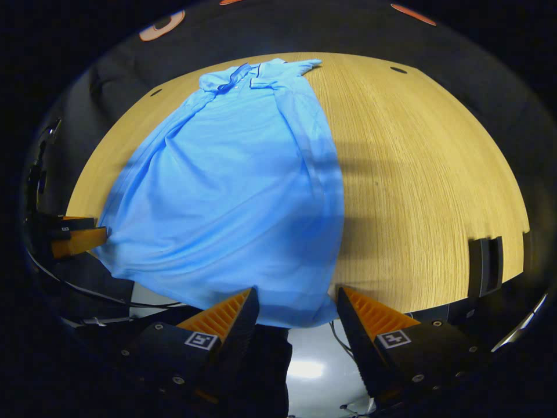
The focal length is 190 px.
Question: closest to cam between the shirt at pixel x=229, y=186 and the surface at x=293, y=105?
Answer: The shirt at pixel x=229, y=186

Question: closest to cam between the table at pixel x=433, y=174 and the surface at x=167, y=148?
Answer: The table at pixel x=433, y=174

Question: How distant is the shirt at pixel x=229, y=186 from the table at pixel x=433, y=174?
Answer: ~21.2 cm

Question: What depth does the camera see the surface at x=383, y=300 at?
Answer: ~11.1 cm

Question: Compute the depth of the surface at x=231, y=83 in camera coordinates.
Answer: ~26.6 cm

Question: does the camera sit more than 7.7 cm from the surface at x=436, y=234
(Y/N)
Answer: Y

